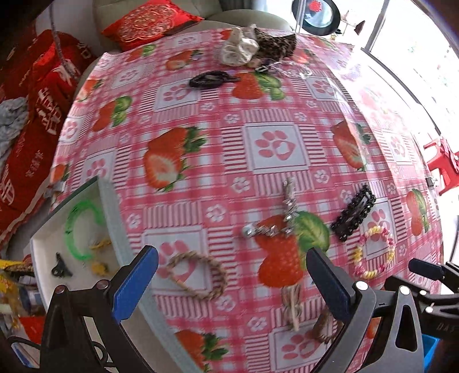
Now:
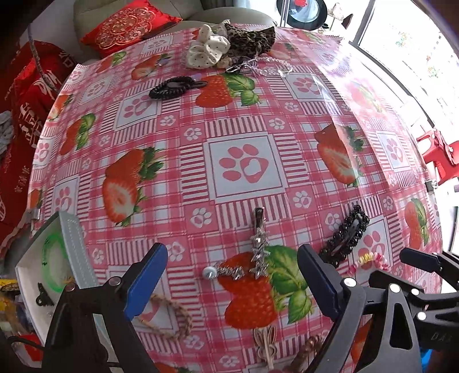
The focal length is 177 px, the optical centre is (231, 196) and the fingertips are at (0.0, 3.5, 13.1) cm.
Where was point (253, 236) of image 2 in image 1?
[284, 201]
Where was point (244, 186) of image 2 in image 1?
[276, 162]
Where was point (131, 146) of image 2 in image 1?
[173, 124]
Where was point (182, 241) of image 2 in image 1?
[223, 204]
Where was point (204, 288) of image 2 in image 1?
[240, 247]
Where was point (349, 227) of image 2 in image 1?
[359, 201]
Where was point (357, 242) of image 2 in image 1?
[366, 215]
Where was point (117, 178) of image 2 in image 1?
[160, 150]
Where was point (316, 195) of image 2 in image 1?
[332, 174]
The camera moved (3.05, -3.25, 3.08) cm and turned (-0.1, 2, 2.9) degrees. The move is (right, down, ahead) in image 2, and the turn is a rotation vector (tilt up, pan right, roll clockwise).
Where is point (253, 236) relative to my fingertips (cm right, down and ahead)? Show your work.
Match in image 1: (284, 201)
Lens distortion: small
With the camera's turn undone = (284, 201) rotated by (0.1, -2, -2.9) degrees = (278, 198)
Parallax in y = 198 − 236 = -38 px
Pixels from centre = 198 − 196 = 2 px
Depth = (focal length × move down − pixels from centre × move ahead) / parallax = (177 × (-3.25) − 2 × 3.08) / (-38) = (-575.25 − 6.16) / (-38) = -581.41 / (-38) = 15.3 cm
Right of the camera = (x − centre x) × depth / focal length = (253 − 231) × 15.3 / 177 = 1.9 cm
Down from the camera = (y − centre y) × depth / focal length = (236 − 196) × 15.3 / 177 = 3.5 cm
Offset = (right, down, depth) − fingertips = (1.9, 3.5, 15.3) − (0.0, 3.5, 13.1) = (1.9, 0.0, 2.2) cm
Between the fingers? no
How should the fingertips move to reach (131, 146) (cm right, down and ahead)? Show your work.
Match in image 1: (173, 124)
Lens distortion: too large to triangulate
Estimated depth ≈ 18.3 cm
Right of the camera ≈ -12.1 cm
Down from the camera ≈ -6.0 cm
Offset = (right, down, depth) − fingertips = (-12.1, -6.0, 18.3) − (0.0, 3.5, 13.1) = (-12.1, -9.5, 5.2) cm
Between the fingers? no
